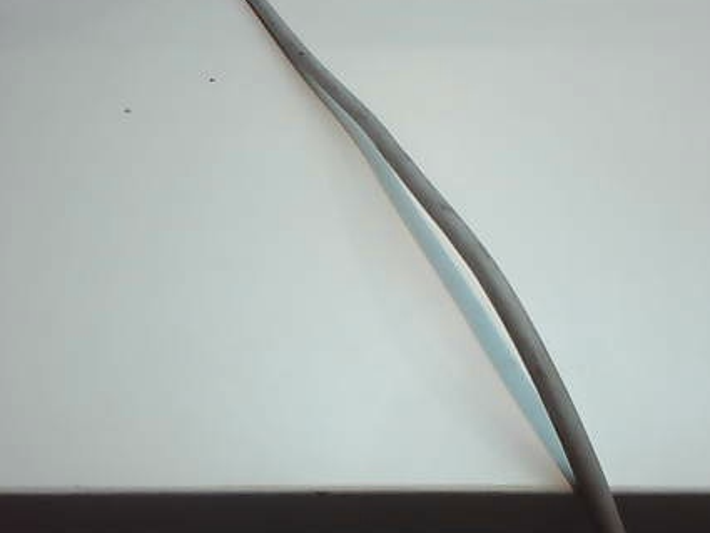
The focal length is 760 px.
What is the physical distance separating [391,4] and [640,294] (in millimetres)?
218

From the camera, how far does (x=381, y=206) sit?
273mm

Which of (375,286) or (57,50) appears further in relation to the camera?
(57,50)

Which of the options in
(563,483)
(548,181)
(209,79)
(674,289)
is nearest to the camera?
(563,483)

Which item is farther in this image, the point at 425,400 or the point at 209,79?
the point at 209,79

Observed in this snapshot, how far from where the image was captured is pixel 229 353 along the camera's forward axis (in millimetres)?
228

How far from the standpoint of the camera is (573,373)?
213mm

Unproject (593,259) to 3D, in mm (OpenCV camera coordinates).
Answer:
(79, -2, 245)

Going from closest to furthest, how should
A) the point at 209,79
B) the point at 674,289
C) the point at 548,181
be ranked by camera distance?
the point at 674,289, the point at 548,181, the point at 209,79

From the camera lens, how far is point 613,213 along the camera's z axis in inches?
10.28

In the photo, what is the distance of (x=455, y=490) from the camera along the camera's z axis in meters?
0.19

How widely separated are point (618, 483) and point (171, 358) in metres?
0.13

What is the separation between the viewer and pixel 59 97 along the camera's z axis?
338 millimetres

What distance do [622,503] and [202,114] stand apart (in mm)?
225

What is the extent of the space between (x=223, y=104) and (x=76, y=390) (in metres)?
0.15

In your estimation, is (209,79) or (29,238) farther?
(209,79)

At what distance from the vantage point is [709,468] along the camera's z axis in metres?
0.19

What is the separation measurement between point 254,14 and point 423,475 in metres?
0.27

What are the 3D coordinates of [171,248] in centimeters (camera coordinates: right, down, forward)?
(-6.2, -0.6, 26.4)

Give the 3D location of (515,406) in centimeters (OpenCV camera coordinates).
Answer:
(4.4, 3.9, 20.6)

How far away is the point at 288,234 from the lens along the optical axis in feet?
0.87

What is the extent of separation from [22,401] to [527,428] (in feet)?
0.46

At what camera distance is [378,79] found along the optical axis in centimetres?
33.5
